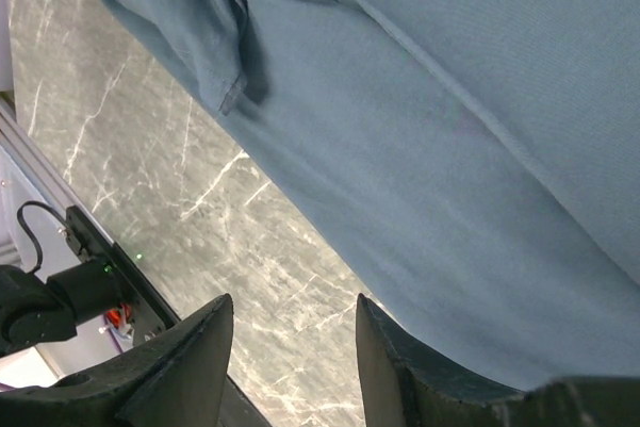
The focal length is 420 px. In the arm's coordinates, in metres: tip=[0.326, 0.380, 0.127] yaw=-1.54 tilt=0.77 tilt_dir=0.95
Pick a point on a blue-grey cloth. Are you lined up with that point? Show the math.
Blue-grey cloth: pixel (454, 138)
Where the gripper would land, going straight down: (424, 219)
Gap right in the image ≈ 0.011 m
Gap up in the image ≈ 0.044 m
Image right, in the arm's axes = (cos(yaw), sin(yaw)) = (cos(-1.54), sin(-1.54)) = (0.031, -1.000)
Image up, in the arm's axes = (-sin(yaw), cos(yaw)) = (1.000, 0.031)
Move = gap right * image right + gap up * image up = 0.011 * (0.031, -1.000) + 0.044 * (1.000, 0.031) = (0.044, -0.010) m
Target = tip + move = (0.326, 0.380) + (0.044, -0.010) = (0.370, 0.370) m
Length of the move = sqrt(0.044^2 + (-0.010)^2) = 0.045 m
Lined up (within 0.02 m)? 0.045 >= 0.02, so no
